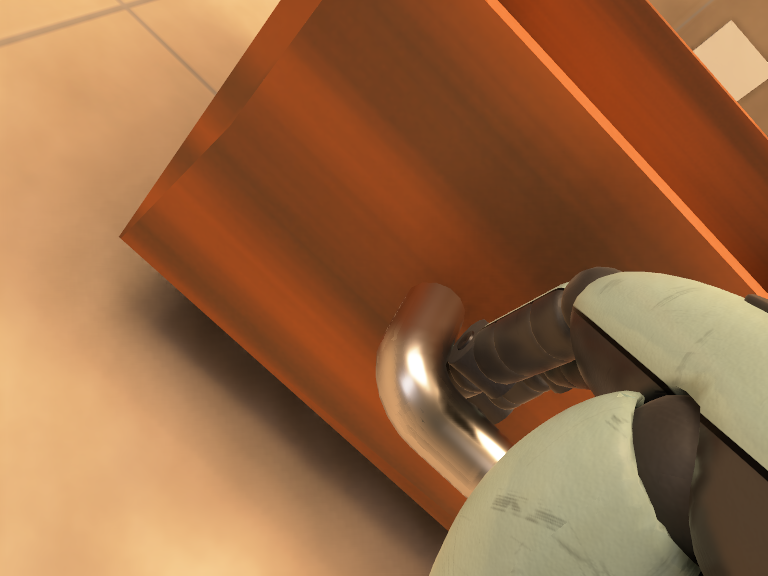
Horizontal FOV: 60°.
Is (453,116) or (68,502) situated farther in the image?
(68,502)

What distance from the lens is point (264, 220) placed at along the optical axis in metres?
0.20

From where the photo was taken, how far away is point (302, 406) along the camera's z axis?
0.912 ft

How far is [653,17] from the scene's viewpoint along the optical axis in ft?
1.07

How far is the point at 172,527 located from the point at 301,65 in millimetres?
150

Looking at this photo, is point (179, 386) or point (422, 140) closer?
point (422, 140)

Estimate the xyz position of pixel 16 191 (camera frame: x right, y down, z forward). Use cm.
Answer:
(-13.6, -3.6, 24.6)

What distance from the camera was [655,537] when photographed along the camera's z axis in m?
0.07

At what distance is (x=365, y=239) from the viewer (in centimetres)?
19.4

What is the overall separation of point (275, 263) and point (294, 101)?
0.05m

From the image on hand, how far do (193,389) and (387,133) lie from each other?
130mm

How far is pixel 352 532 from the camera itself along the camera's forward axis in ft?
0.85

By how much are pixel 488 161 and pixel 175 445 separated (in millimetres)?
147

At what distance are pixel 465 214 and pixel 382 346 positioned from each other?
0.05 meters

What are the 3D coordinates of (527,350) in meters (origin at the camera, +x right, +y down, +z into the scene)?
(0.028, 0.012, 0.132)

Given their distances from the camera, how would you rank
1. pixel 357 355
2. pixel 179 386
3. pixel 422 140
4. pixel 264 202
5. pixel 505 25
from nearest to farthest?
pixel 505 25
pixel 422 140
pixel 264 202
pixel 357 355
pixel 179 386

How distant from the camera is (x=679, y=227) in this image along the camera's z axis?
16.2 centimetres

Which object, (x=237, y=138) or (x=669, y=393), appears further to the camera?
(x=237, y=138)

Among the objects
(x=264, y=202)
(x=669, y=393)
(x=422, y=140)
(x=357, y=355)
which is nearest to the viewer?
(x=669, y=393)

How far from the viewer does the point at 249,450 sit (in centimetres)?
25.1

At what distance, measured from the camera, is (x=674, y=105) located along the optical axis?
0.34 metres

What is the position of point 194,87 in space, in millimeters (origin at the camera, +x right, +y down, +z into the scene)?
(-98, -104, 344)

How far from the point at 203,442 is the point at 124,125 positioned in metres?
0.15
